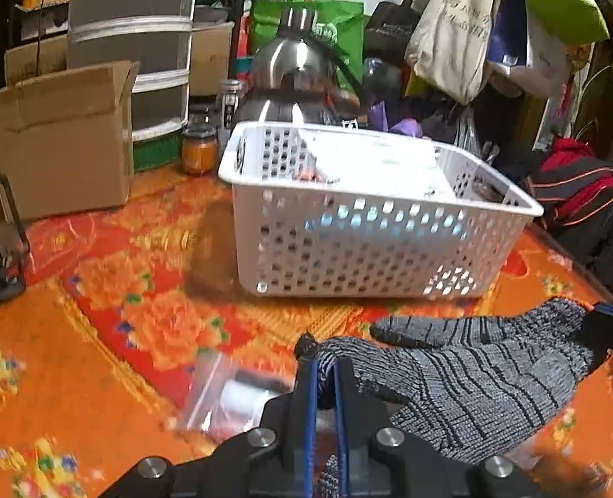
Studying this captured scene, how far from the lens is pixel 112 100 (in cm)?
36.0

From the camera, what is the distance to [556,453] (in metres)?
0.20

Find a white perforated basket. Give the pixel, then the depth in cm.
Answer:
(361, 253), 28.7 cm

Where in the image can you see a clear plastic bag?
(229, 395)

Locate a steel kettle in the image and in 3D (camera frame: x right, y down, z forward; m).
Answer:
(298, 81), at (-0.013, -0.227, 0.441)

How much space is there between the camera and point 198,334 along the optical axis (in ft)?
0.91

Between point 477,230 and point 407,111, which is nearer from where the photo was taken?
point 477,230

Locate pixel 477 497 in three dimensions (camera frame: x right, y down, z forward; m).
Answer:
(0.038, 0.054, 0.057)

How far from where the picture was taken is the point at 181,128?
59.0 cm

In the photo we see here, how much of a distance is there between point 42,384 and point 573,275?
0.68m

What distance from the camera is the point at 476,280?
1.073 ft

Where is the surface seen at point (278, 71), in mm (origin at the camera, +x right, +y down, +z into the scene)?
(-39, -243, 438)

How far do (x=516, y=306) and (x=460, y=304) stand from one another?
0.08 m

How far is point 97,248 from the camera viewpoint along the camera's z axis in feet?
1.18

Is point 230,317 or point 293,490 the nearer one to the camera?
point 293,490

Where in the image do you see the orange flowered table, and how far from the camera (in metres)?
[46,373], 0.214 metres

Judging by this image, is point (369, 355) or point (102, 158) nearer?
point (369, 355)

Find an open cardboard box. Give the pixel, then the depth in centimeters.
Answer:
(58, 144), 35.8 centimeters

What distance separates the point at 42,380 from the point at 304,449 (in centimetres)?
25.4

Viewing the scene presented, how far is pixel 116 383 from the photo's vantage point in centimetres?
22.4

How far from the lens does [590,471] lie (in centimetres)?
17.4

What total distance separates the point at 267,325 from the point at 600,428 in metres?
0.33
